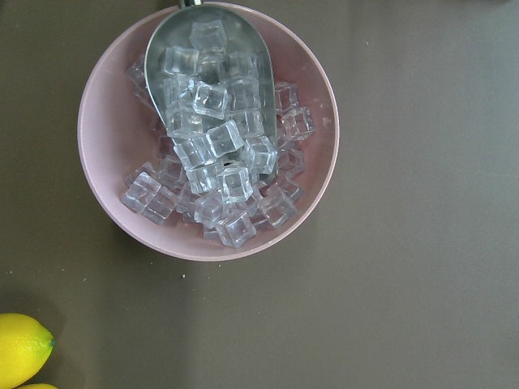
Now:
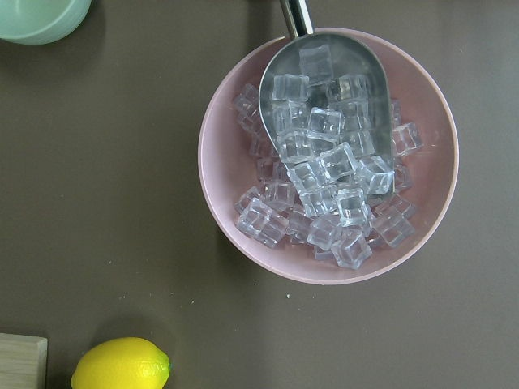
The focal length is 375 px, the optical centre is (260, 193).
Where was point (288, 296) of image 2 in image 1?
[183, 276]
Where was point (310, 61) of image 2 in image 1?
[202, 36]
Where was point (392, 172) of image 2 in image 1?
[274, 152]
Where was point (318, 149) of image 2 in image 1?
[207, 126]
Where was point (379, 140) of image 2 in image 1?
[267, 121]
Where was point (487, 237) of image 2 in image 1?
[379, 225]
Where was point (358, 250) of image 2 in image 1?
[241, 229]
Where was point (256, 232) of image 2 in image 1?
[143, 207]
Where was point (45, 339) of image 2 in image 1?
out of view
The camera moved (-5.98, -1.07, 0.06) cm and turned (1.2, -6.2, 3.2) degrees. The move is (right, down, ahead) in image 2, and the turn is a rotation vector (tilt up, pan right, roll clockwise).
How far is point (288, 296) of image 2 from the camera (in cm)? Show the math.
In image 1: (183, 276)
Lens distortion: small
Without the rotation = (183, 276) rotated by (-1.2, 6.2, -3.2) degrees = (229, 286)
Disparity in x = 229 - 288 = -59 px
Pixels from centre = 229 - 260 = -31 px
Depth = (focal length * move right - pixels from centre * move ahead) / disparity = (375 * (-5.98) - (-31) * 0.06) / (-59) = (-2242.5 - (-1.86)) / (-59) = -2240.64 / (-59) = 38.0 cm
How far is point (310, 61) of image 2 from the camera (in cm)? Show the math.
In image 1: (202, 36)
Lens distortion: small
Without the rotation = (202, 36) rotated by (-1.2, 6.2, -3.2) degrees = (235, 49)
Disparity in x = 235 - 310 = -75 px
Pixels from centre = 235 - 260 = -25 px
Depth = (focal length * move right - pixels from centre * move ahead) / disparity = (375 * (-5.98) - (-25) * 0.06) / (-75) = (-2242.5 - (-1.5)) / (-75) = -2241 / (-75) = 29.9 cm
